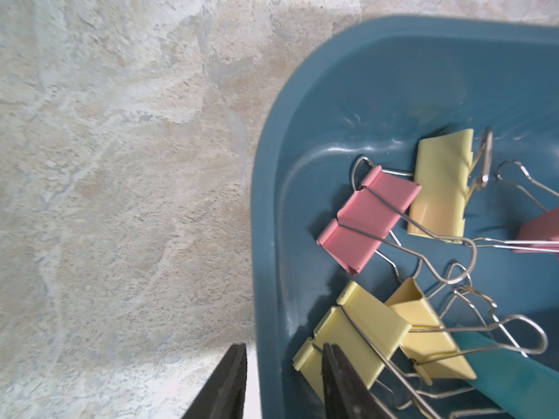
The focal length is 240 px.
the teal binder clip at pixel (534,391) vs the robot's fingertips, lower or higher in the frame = Lower
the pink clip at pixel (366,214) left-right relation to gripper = Right
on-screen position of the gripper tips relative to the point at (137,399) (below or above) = Above
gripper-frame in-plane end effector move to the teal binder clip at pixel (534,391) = Right 4.1 inches, then down 0.9 inches
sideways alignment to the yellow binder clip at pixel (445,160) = Right 2.9 inches
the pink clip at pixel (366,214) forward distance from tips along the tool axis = 1.6 inches
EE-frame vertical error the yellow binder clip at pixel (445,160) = Up 2.3 inches
